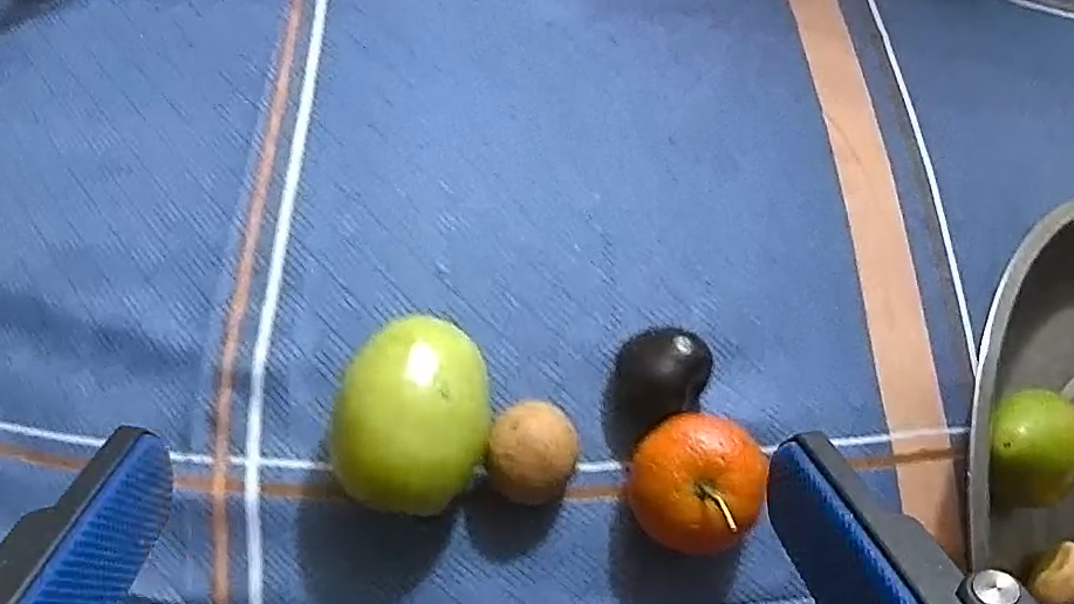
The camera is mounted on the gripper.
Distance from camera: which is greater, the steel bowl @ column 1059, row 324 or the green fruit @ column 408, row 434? The steel bowl
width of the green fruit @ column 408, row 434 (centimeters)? 4cm
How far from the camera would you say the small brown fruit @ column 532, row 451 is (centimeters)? 17cm
